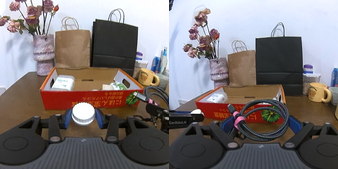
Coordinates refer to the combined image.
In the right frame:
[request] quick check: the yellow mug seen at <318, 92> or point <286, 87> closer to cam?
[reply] I'd say the yellow mug seen at <318, 92>.
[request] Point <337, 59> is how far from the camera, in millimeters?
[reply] 469 millimeters from the camera.
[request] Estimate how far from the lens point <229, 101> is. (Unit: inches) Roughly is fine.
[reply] The depth is 20 inches.
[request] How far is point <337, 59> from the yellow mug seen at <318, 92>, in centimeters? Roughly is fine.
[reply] 37 centimeters
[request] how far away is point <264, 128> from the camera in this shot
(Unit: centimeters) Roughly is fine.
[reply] 27 centimeters, roughly.
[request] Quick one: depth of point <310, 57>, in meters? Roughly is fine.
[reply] Around 0.54 meters.
